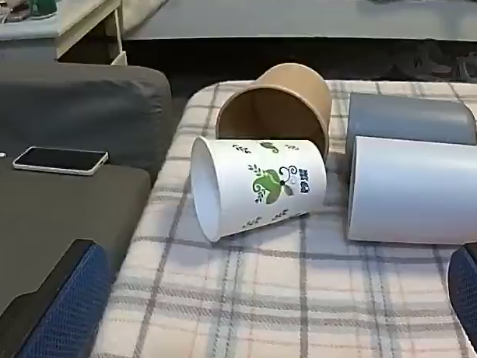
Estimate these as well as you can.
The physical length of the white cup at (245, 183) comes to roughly 9.6cm.
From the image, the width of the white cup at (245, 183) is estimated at 5.7cm.
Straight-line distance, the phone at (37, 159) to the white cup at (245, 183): 60.3cm.
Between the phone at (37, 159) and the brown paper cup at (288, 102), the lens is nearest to the brown paper cup.
